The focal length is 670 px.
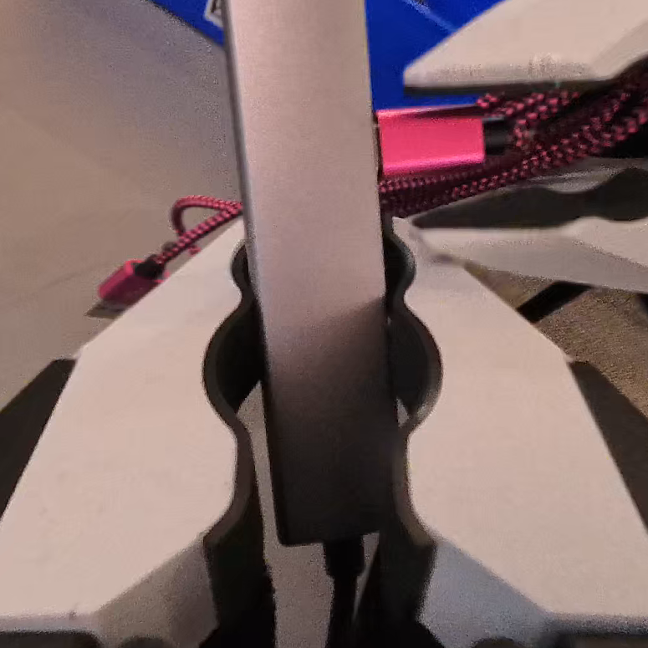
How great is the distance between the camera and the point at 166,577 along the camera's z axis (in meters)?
0.068

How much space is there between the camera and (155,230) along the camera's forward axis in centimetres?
34.1

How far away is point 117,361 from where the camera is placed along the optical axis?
0.094 m

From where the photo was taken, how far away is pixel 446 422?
84 mm
